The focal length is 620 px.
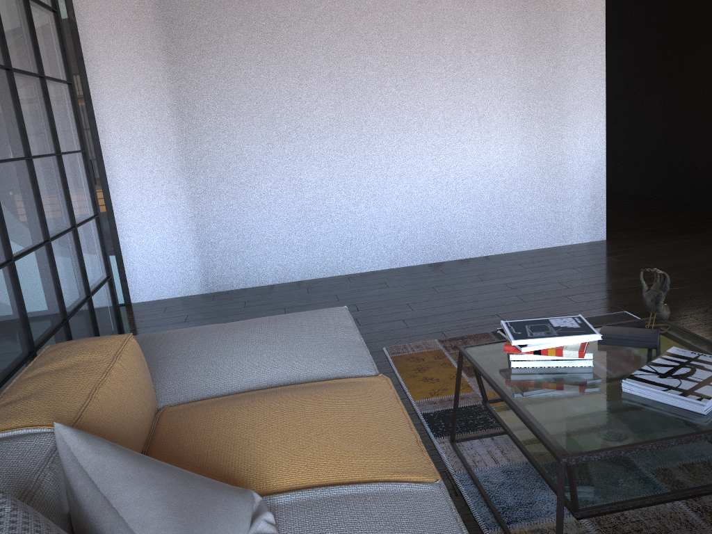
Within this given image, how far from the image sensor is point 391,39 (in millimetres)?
4641

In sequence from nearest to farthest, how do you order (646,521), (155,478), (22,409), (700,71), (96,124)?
1. (155,478)
2. (22,409)
3. (646,521)
4. (96,124)
5. (700,71)

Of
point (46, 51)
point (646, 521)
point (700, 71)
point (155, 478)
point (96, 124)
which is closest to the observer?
point (155, 478)

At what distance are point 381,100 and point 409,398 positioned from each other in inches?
109

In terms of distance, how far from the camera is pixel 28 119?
9.09ft

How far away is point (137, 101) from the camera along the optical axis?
448 centimetres

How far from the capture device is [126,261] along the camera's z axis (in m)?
4.72

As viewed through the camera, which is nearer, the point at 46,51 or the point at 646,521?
the point at 646,521

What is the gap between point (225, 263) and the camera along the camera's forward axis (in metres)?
4.83

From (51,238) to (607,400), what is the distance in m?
2.44

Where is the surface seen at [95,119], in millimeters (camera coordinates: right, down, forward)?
(-1887, -1095, 4469)

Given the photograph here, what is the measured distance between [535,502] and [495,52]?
379cm

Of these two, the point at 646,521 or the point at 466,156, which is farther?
the point at 466,156

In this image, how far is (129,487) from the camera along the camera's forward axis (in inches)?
43.9

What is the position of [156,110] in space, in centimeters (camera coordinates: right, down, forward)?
(-146, -117, 451)

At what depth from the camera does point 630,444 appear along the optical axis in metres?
1.45

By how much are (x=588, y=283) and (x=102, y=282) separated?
3.06 m

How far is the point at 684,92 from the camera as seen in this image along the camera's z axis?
6.27 m

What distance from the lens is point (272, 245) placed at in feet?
15.9

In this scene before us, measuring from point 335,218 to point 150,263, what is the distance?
4.83 ft

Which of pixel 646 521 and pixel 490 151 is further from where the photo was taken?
pixel 490 151

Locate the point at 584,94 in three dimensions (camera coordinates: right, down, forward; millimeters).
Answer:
(1838, -1417, 4961)

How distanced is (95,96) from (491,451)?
12.3 ft
